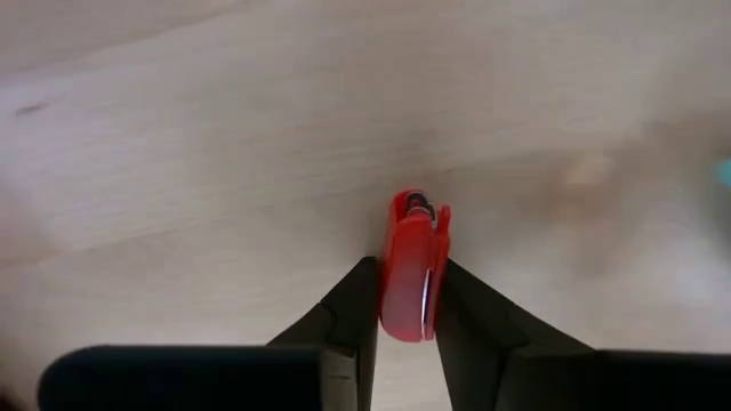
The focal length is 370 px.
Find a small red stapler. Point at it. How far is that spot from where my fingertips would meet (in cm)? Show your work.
Where the fingertips would meet: at (403, 274), depth ≈ 11.0 cm
Small red stapler: at (411, 268), depth ≈ 9.5 cm
Ahead = object depth - fingertip depth = 9.5 - 11.0 = -1.5 cm
Right of the fingertips ≈ 0.1 cm
Down from the fingertips ≈ -0.4 cm
Total distance = √(ahead² + right² + down²) = √((-1.5)² + 0.1² + (-0.4)²) = 1.6 cm
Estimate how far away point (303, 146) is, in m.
0.10
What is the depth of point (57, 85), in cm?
8.8
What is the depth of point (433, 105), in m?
0.09
